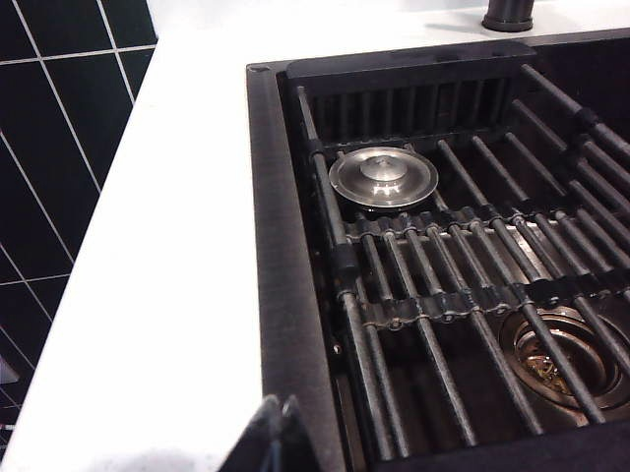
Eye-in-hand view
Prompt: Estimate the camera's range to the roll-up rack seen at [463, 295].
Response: 27.3 cm

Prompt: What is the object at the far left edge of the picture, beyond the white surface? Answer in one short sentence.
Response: It is a surface of dark tiles with pale grout lines.

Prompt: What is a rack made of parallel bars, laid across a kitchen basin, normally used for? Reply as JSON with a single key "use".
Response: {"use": "holding washed dishes or produce while they drain and dry"}

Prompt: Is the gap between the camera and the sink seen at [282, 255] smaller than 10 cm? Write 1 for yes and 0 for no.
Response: 0

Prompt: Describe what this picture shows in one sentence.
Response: A dark kitchen sink set in a white countertop has a rack of metal bars across it, with a round metal lid-like piece resting on the bars and an open drain visible below.

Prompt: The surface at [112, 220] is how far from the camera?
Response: 24.0 cm

